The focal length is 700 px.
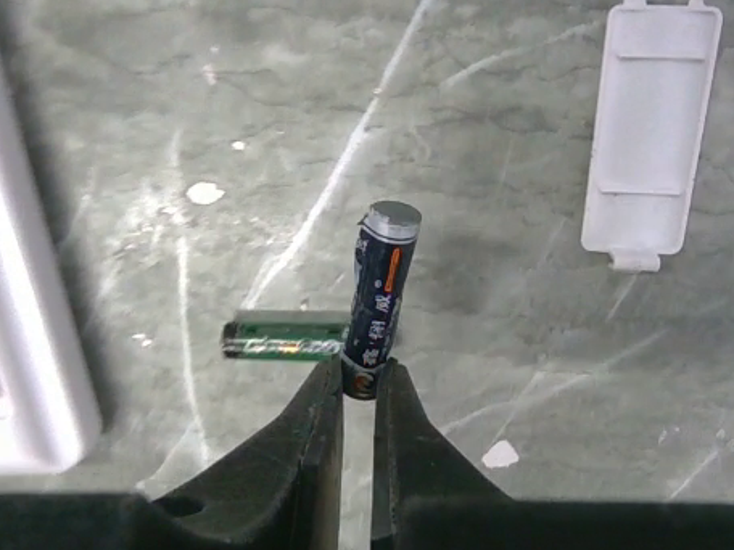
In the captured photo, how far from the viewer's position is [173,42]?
0.163m

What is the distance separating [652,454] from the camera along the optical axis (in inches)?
7.40

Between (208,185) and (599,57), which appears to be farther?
(208,185)

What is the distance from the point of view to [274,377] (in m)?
0.191

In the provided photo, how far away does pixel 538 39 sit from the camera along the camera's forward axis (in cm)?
15.4

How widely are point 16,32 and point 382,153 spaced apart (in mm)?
90

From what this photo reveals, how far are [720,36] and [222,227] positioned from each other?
0.123 meters

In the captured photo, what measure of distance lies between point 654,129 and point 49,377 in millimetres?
159

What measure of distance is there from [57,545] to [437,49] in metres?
0.143

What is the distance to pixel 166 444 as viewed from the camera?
0.204 m

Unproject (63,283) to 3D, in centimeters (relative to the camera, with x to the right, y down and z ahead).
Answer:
(-8.1, 0.2, 18.8)

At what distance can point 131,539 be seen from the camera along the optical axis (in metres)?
0.032

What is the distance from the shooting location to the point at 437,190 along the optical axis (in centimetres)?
16.8

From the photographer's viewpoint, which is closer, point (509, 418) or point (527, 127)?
point (527, 127)

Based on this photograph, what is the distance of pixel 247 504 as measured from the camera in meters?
0.075

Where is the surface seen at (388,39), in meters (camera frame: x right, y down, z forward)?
(0.005, -0.053, 0.157)

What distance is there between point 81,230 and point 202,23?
0.062m

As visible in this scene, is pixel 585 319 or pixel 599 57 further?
pixel 585 319

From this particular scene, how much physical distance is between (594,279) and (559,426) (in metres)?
0.044

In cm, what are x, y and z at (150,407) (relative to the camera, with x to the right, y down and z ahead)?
(-6.1, 3.8, 20.0)

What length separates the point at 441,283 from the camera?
0.177 m
